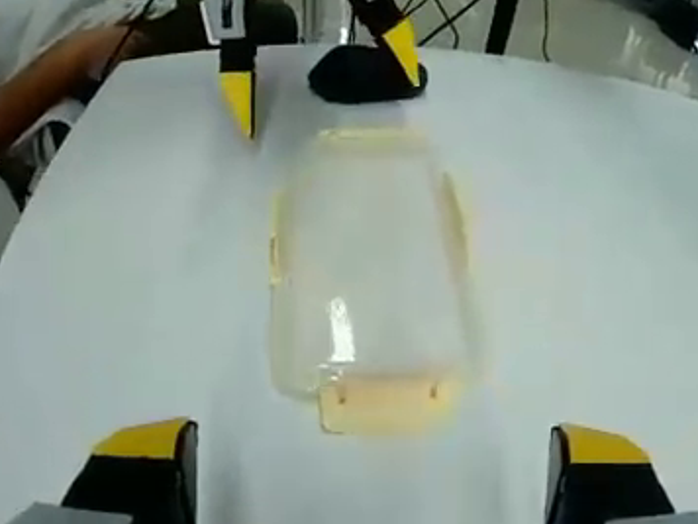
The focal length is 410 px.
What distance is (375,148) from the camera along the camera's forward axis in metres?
0.29

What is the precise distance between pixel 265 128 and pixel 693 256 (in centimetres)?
35.9

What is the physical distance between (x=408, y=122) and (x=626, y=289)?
207mm

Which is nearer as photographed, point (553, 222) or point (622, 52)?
point (553, 222)

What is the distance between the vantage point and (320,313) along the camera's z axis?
0.705 feet

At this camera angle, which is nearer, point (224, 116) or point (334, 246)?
point (334, 246)

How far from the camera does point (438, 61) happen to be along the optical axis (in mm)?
379

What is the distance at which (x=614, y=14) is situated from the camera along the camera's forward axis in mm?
2909

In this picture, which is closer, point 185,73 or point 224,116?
point 224,116

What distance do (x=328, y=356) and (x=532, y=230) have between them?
0.16 metres

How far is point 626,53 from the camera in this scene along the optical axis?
92.36 inches

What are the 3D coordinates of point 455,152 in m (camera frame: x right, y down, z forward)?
(0.080, -0.082, 0.295)

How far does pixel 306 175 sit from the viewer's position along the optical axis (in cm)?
27.3

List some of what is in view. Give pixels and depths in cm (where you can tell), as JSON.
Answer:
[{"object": "clear plastic container", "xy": [367, 275]}, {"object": "white table", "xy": [657, 275], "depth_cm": 23.4}]

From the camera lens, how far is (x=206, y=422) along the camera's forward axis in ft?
0.59

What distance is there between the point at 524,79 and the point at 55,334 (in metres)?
0.46

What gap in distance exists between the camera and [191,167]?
10.86 inches

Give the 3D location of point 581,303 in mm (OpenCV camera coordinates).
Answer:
(140, 27, 222)
